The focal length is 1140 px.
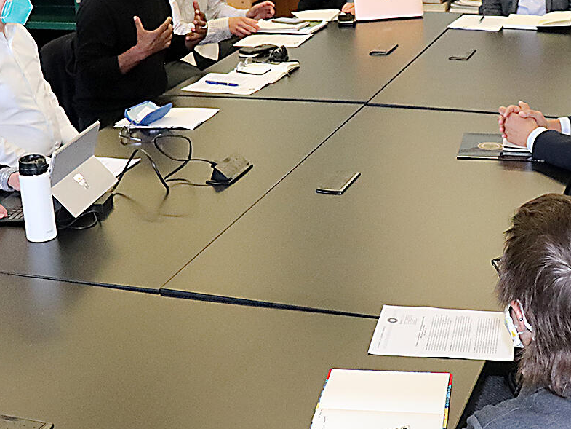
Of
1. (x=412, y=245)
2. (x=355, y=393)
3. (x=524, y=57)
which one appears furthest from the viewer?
(x=524, y=57)

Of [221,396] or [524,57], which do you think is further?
[524,57]

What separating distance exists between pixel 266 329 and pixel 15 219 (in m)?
0.94

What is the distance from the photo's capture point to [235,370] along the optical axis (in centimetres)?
216

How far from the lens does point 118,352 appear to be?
2.26 m

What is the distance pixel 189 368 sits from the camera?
85.6 inches

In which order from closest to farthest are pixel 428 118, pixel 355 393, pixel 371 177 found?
1. pixel 355 393
2. pixel 371 177
3. pixel 428 118

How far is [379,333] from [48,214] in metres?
0.97

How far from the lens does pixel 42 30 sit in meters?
7.54

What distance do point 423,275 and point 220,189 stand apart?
84 cm

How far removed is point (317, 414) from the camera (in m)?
1.97

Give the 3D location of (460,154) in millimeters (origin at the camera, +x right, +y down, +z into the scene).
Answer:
(529, -182, 3418)

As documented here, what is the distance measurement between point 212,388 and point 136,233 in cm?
87

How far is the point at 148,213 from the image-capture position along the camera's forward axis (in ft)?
9.94

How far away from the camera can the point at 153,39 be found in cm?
447

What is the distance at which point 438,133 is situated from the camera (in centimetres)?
364

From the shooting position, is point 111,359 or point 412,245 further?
point 412,245

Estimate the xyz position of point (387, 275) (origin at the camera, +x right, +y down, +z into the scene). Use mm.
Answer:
(229, 137, 2558)

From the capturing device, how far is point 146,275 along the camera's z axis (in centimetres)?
262

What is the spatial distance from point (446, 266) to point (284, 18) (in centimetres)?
312

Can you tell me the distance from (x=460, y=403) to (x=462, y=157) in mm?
1502

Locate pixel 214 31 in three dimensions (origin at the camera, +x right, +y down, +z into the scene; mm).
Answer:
(-329, -846, 5311)

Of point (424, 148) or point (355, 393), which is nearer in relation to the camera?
point (355, 393)
